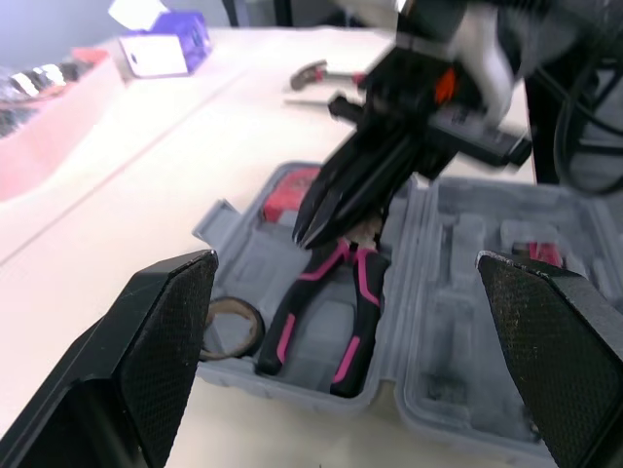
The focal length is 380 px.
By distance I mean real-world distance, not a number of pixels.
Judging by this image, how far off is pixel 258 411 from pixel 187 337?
13.5cm

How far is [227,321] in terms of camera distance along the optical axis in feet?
0.755

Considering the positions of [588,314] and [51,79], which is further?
[51,79]

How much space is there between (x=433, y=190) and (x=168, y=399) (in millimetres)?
264

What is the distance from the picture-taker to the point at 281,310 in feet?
0.745

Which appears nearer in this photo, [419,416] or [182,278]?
[182,278]

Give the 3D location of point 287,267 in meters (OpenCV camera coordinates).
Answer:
(-0.016, 0.023, 0.262)

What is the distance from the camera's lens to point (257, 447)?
183mm

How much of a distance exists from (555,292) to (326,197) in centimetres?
12.4

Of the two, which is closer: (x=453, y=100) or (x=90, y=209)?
(x=453, y=100)

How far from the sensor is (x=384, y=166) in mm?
178

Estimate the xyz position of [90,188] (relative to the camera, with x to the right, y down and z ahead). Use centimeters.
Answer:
(-22.0, -4.4, 37.9)

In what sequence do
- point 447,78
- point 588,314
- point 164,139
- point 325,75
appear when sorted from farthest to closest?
1. point 325,75
2. point 164,139
3. point 447,78
4. point 588,314

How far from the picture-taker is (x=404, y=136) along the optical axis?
0.177 metres

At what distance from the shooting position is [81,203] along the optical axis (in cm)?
36.0

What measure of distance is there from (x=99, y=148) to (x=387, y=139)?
1.272 feet

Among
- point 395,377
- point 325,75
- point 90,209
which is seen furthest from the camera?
point 325,75

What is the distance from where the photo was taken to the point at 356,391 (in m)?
0.189

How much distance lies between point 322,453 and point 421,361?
67 millimetres

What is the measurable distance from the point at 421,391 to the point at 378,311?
0.050 m

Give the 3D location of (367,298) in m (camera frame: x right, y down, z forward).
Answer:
(0.032, 0.038, 0.225)

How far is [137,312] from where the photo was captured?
6.5 cm

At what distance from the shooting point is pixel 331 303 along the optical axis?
0.238 meters
